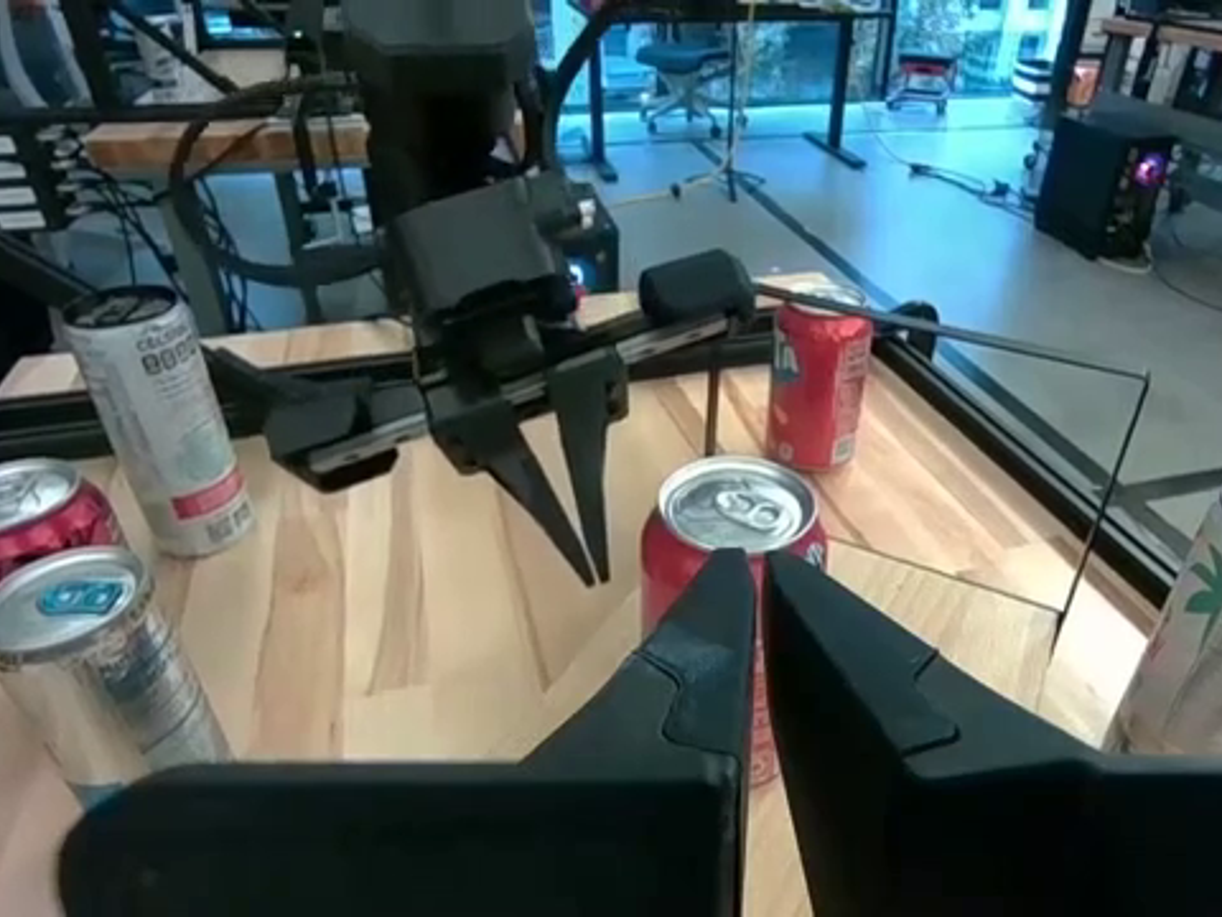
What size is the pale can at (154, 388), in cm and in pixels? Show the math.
Real size ~ 16.0 cm
Endpoints: (113, 291), (223, 549)
Size in pixels = sqrt((223 - 113)**2 + (549 - 291)**2) = 280 px
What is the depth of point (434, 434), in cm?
29.6
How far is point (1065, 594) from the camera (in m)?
0.49
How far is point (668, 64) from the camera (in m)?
4.63
